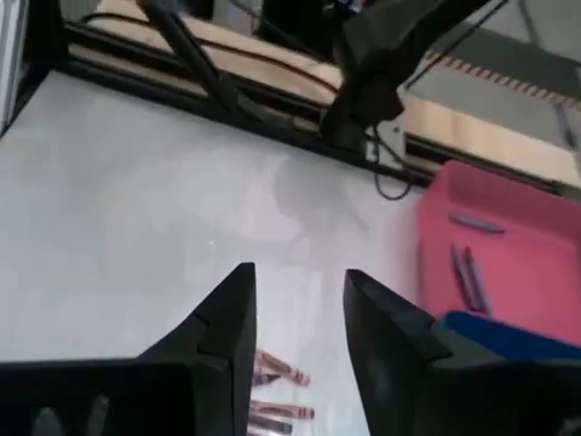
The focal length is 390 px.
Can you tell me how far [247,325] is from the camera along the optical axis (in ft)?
0.259

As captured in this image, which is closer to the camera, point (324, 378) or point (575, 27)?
point (324, 378)

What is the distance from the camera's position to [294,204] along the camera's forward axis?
0.448m

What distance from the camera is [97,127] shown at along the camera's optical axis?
41.8 centimetres

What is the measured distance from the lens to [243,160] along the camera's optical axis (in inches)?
17.96

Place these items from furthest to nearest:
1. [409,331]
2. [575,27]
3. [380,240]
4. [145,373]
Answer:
[575,27]
[380,240]
[409,331]
[145,373]

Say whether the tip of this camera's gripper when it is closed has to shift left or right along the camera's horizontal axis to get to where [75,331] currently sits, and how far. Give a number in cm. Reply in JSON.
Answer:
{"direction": "left", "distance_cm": 18.4}

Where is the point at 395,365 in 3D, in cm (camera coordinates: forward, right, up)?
(7.5, 2.0, -2.8)

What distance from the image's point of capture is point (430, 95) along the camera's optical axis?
212.0cm

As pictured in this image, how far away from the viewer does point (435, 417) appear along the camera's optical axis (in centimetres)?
6.3

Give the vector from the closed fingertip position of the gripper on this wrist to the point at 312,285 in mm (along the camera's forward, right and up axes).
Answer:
(297, 19, -50)

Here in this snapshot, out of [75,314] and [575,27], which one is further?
[575,27]

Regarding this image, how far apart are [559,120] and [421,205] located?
2.453 m

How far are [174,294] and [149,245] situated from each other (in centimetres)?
5.6

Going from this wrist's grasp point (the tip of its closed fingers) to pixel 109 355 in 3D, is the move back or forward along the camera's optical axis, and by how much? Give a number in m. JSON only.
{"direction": "forward", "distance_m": 0.206}

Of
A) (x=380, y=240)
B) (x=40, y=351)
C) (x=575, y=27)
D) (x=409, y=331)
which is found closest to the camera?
(x=409, y=331)

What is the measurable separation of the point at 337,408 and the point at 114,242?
25.8 cm

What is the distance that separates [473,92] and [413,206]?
2111 mm

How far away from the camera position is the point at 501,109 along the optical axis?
228.9 cm

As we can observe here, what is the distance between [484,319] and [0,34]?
1.735 feet

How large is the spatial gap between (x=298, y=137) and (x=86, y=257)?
27.3 centimetres

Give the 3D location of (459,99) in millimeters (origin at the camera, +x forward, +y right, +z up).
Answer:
(2213, 925, 651)

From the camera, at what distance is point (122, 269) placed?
35.4 cm

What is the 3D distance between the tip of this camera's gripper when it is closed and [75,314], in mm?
290

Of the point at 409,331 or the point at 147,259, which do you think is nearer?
the point at 409,331

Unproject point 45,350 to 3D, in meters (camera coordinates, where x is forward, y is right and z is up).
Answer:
(0.299, -0.197, -0.106)

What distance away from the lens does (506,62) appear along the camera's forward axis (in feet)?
7.991
